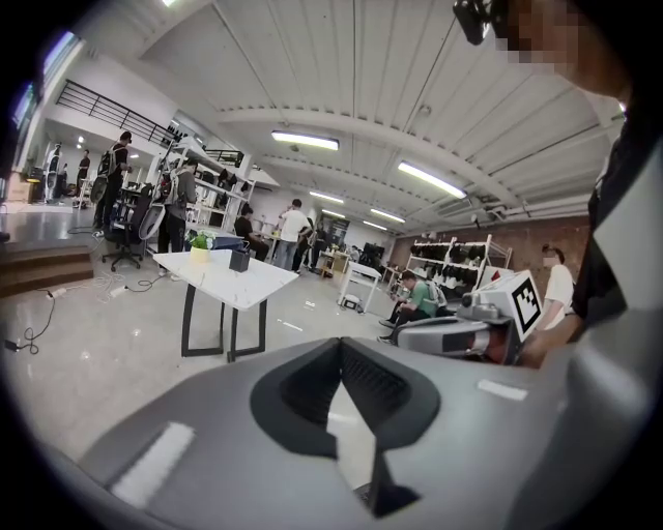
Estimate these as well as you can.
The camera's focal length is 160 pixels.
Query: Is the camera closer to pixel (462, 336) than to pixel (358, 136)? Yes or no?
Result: yes
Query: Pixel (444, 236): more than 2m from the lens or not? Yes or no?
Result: yes
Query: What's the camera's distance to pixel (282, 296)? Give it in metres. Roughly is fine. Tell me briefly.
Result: That's 2.4m.
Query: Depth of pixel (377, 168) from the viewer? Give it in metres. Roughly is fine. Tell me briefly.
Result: Roughly 3.0m from the viewpoint.
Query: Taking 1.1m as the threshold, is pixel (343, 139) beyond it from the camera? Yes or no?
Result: yes
